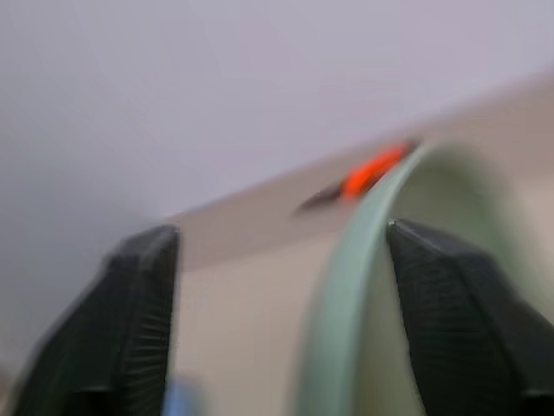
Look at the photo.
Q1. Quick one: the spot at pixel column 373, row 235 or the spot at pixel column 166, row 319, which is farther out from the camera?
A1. The spot at pixel column 373, row 235

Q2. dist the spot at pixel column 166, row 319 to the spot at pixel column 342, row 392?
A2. 0.035 metres

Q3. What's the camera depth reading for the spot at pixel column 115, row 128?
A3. 0.812 metres

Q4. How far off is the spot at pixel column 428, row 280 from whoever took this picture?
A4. 0.085 metres

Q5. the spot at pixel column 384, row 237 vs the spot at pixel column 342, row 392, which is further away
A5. The spot at pixel column 384, row 237

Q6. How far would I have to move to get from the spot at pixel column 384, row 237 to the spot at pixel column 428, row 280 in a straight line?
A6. 0.031 metres

